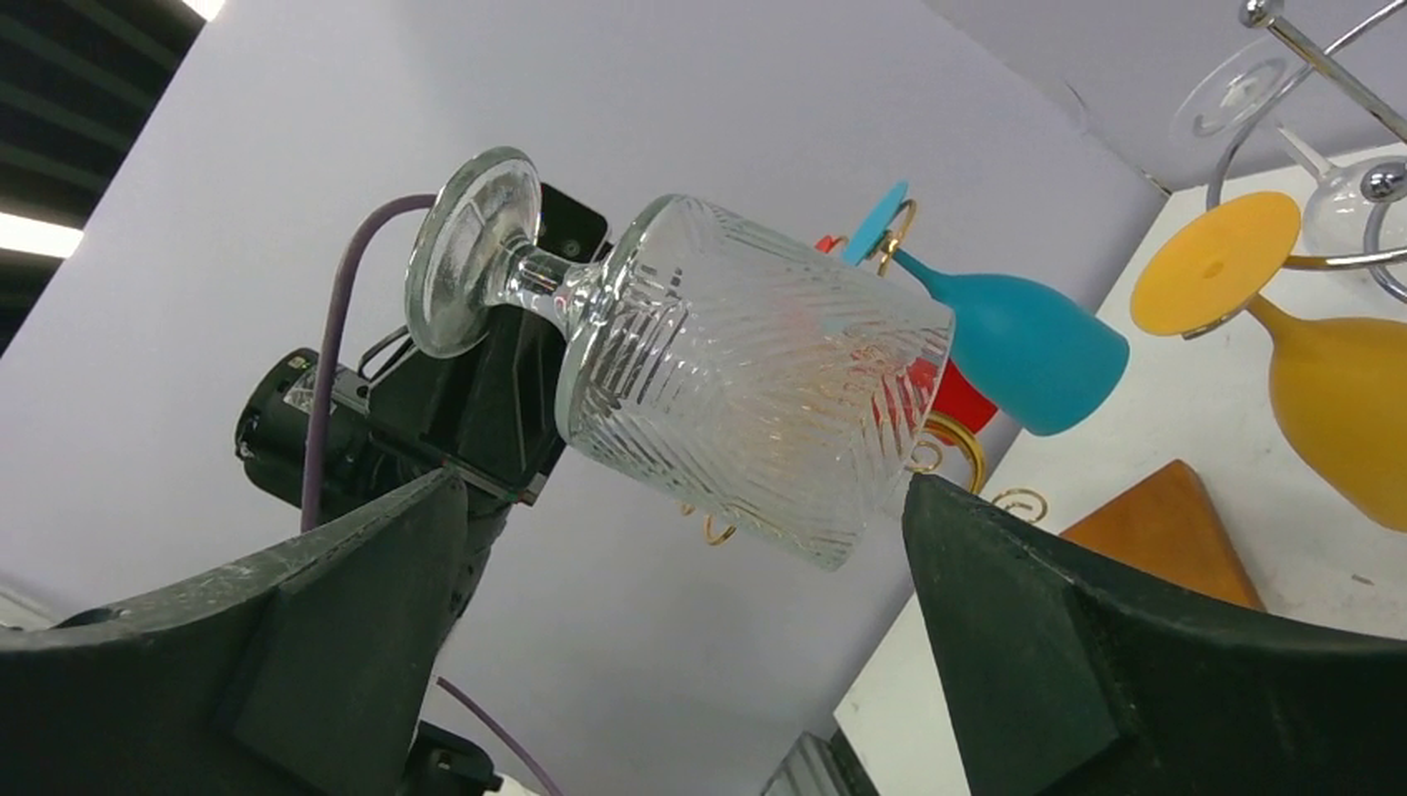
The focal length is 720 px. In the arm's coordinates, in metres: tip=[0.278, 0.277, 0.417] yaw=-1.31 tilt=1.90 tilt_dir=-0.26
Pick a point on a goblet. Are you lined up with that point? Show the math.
Goblet: at (740, 397)
Going straight down, the gripper lands at: (808, 564)
Error right in the image ≈ 0.021 m (measured in the arm's xy plane; from this camera angle, the point appears left of the landing spot)
Error up in the image ≈ 0.005 m
Image right, in the arm's axes = (cos(yaw), sin(yaw)) = (cos(-1.31), sin(-1.31)) = (0.258, -0.966)
Image up, in the arm's axes = (-sin(yaw), cos(yaw)) = (0.966, 0.258)
Move = error right * image right + error up * image up = 0.021 * (0.258, -0.966) + 0.005 * (0.966, 0.258) = (0.010, -0.019) m
Target = tip + move = (0.278, 0.277) + (0.010, -0.019) = (0.288, 0.258) m
Distance to move = sqrt(0.010^2 + (-0.019)^2) = 0.021 m
Lined up (within 0.02 m)? 0.021 >= 0.02, so no
